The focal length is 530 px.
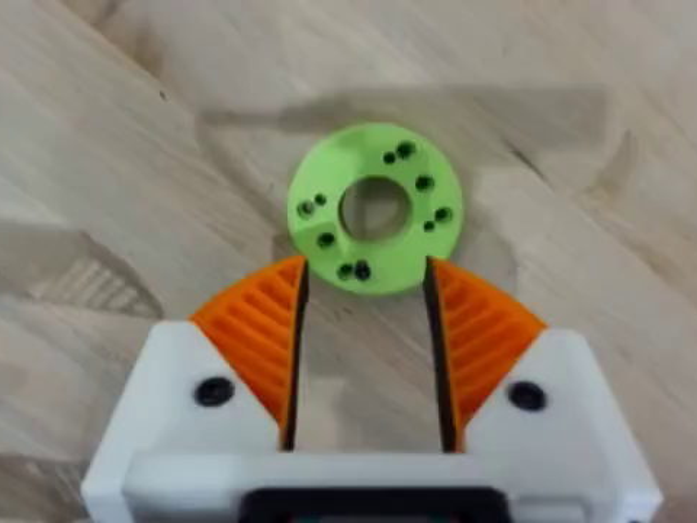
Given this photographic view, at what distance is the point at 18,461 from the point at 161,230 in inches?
6.54

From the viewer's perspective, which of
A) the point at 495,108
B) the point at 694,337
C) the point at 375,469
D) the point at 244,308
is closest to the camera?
the point at 375,469

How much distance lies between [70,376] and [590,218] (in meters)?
0.30

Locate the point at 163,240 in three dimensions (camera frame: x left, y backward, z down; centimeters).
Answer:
(10.0, -28.9, -1.1)

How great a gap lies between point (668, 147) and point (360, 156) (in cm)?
16.7

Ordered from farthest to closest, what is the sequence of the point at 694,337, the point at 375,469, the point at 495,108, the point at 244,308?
1. the point at 694,337
2. the point at 495,108
3. the point at 244,308
4. the point at 375,469

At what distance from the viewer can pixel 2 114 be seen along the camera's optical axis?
10.87 inches

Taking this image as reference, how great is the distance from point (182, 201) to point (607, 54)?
9.26 inches

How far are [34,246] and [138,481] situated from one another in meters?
0.23

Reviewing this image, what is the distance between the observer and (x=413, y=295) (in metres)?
0.29

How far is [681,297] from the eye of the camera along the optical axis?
295 mm

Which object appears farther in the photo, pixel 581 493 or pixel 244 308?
pixel 244 308

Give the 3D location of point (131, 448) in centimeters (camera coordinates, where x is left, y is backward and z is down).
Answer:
(4.7, -11.6, 4.0)

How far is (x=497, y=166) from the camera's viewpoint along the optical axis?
28.1cm

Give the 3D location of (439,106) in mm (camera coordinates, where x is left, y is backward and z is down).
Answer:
(-47, -275, -81)

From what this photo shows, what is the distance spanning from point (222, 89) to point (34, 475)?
25.1 cm

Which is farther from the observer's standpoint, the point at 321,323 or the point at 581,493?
the point at 321,323

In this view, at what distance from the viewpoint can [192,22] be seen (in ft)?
0.88

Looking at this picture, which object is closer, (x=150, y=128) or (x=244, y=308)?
(x=244, y=308)

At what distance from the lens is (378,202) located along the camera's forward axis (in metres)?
0.28

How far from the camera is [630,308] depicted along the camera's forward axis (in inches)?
11.69

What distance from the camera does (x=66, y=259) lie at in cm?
29.2

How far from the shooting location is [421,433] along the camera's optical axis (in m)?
0.31
